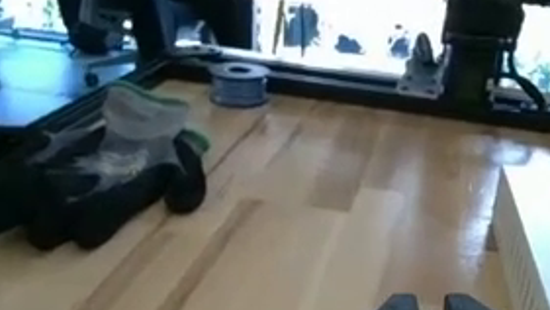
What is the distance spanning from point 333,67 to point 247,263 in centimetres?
45.0

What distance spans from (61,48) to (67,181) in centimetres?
317.0

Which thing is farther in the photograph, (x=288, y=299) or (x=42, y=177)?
(x=42, y=177)

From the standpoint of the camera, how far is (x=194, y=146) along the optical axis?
562mm

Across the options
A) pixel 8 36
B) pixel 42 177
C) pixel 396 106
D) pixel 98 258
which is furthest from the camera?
pixel 8 36

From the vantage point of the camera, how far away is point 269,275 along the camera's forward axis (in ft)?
1.268

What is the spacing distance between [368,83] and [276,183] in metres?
0.289

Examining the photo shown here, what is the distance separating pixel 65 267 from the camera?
15.52 inches

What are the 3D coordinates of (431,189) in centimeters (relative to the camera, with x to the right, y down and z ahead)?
(12.8, 2.8, 50.5)

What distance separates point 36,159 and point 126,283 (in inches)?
6.69

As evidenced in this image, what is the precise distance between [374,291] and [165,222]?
15.5cm

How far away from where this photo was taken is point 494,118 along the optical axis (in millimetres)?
704

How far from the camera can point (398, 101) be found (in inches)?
28.57

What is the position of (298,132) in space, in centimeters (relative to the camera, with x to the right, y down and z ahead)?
(2.5, -2.1, 61.9)

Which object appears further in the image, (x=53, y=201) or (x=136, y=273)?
(x=53, y=201)

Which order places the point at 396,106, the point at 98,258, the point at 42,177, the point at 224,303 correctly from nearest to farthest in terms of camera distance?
1. the point at 224,303
2. the point at 98,258
3. the point at 42,177
4. the point at 396,106

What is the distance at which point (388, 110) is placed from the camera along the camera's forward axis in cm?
68.7

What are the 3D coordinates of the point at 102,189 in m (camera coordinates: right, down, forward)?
(-0.119, 0.025, 0.470)

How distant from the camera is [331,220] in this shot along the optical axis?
17.68 inches

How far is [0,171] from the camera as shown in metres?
0.462

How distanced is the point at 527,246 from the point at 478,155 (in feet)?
0.684

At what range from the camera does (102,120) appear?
62.5 centimetres
